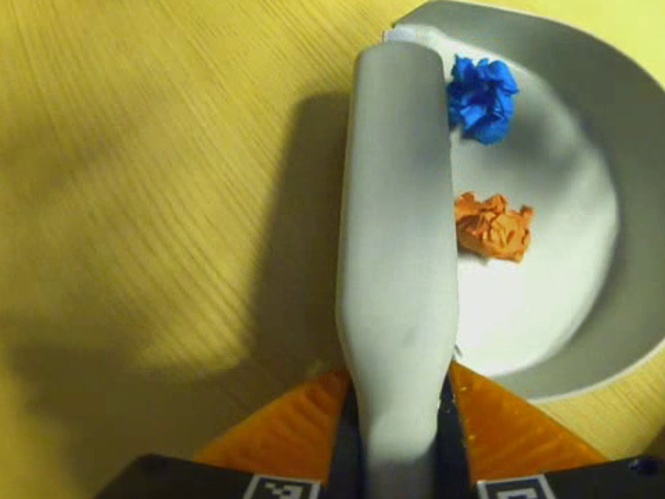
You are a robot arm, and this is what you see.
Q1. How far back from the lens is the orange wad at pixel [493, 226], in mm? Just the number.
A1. 185

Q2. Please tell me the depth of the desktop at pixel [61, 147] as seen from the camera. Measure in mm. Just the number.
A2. 197

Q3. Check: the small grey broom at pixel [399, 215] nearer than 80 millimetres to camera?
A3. no

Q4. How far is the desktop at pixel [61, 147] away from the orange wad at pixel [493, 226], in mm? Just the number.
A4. 220

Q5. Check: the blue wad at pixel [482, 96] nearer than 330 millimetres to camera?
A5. yes

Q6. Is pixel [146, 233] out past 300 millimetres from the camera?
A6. no

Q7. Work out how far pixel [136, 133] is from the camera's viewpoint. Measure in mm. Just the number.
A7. 206

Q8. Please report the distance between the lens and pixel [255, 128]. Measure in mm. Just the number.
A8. 211

